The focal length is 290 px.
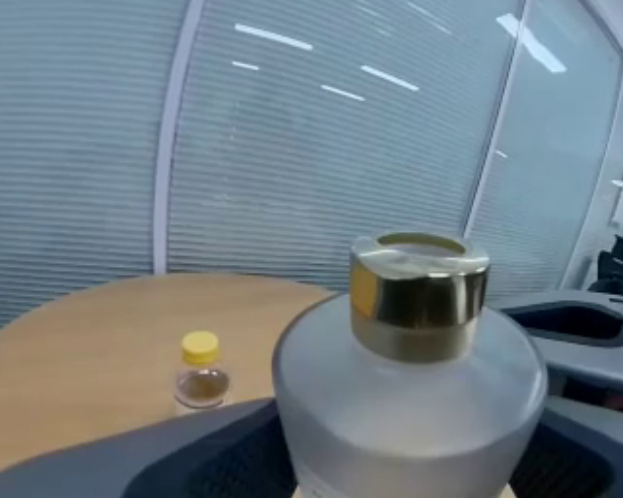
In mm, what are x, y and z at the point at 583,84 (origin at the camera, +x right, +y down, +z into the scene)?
(1354, -923, 991)

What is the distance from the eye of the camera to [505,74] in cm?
89.5

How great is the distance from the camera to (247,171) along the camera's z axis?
2.763 feet

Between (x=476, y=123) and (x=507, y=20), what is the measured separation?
1.545 ft

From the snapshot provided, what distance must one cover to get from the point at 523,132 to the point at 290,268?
44.14 inches

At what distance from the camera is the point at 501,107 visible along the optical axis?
932mm

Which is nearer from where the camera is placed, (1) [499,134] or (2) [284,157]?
(2) [284,157]

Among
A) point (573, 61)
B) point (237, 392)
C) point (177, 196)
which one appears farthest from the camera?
point (573, 61)

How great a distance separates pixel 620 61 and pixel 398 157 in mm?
1813

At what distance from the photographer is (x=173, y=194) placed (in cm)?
81.4

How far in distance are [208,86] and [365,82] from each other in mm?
444

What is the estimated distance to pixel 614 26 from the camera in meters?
0.87

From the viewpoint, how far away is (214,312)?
69.5 cm

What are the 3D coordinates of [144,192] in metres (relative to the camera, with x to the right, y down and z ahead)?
(-0.455, -0.149, 0.790)

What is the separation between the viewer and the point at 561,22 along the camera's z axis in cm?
84.6

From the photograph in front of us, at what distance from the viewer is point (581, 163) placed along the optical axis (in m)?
1.16

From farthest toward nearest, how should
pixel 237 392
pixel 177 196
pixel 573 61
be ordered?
pixel 573 61 → pixel 177 196 → pixel 237 392

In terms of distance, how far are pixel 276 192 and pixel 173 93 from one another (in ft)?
1.25

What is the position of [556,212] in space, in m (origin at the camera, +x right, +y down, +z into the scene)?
(1.308, -0.219, 1.224)

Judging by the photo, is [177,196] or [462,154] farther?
[462,154]

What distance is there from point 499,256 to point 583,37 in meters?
1.30

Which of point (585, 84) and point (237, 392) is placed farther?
point (585, 84)

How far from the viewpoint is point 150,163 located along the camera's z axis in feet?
2.52
